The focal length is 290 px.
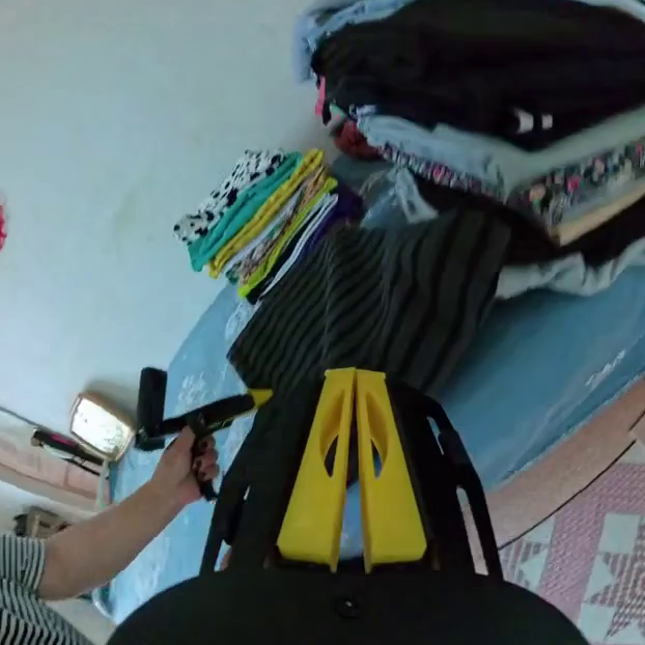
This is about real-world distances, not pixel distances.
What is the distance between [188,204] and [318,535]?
858 millimetres

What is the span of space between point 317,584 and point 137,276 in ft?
3.185

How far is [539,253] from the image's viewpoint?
184mm

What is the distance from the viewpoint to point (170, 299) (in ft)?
2.871

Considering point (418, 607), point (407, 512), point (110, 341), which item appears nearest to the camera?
point (418, 607)

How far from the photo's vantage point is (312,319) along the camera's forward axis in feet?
1.150

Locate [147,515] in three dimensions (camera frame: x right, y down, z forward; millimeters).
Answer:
(-217, 215, 262)

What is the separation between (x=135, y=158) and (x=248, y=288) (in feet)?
1.770

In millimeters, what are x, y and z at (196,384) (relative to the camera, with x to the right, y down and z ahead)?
(-329, 148, 709)

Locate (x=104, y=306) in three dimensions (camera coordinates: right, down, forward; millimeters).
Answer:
(-715, -84, 823)

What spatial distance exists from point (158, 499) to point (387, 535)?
13.61 inches

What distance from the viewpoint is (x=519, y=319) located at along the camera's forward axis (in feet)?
0.731

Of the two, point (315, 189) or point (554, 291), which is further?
point (315, 189)

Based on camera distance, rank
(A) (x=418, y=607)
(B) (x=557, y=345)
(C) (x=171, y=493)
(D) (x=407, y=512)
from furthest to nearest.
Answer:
1. (C) (x=171, y=493)
2. (B) (x=557, y=345)
3. (D) (x=407, y=512)
4. (A) (x=418, y=607)

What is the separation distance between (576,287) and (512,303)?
0.199 ft

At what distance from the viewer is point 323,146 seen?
72.3cm

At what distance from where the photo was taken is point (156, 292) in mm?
851

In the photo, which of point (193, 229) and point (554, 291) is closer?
point (554, 291)

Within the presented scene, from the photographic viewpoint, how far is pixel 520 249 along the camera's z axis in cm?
19.0

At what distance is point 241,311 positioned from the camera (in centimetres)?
68.8

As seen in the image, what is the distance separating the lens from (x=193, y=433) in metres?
0.311

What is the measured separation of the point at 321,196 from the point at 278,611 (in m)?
0.476

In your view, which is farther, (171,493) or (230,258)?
(230,258)
